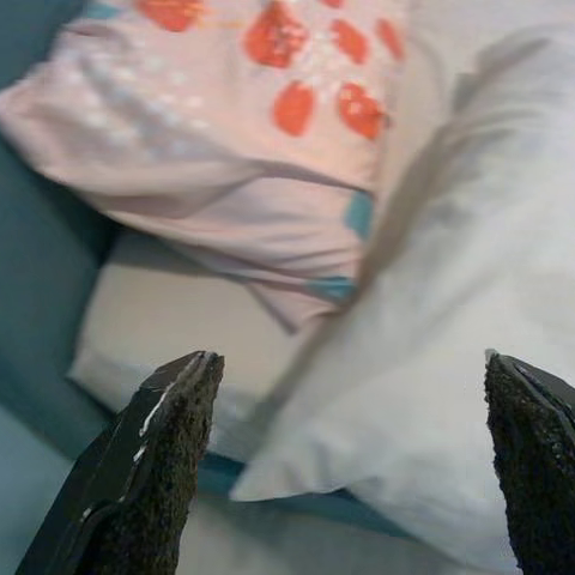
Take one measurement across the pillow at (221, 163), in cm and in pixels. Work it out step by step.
Real span ≈ 31.5 cm
Endpoints: (30, 163), (377, 163)
Apparent span = 377 - 30 = 347 px
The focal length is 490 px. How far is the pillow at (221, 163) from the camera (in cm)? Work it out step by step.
Depth = focal length · real span / apparent span = 490 · 31.5 / 347 = 44.5 cm
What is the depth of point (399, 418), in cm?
28.6
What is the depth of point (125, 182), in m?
0.404
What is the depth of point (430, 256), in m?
0.344
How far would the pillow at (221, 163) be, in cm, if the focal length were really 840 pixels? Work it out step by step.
Depth = focal length · real span / apparent span = 840 · 31.5 / 347 = 76.3 cm
